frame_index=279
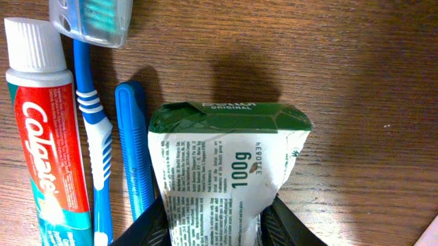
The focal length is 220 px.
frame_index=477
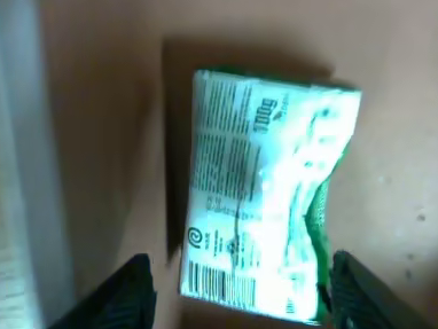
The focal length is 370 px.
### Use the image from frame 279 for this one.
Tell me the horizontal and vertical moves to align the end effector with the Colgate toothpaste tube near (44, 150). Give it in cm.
Left by 7.6 cm; up by 1.9 cm.

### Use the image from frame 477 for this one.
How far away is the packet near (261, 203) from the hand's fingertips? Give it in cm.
3.2 cm.

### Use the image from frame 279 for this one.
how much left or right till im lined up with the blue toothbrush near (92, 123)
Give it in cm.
Left by 5.6 cm.

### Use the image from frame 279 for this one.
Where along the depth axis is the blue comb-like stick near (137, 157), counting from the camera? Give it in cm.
10.3 cm.

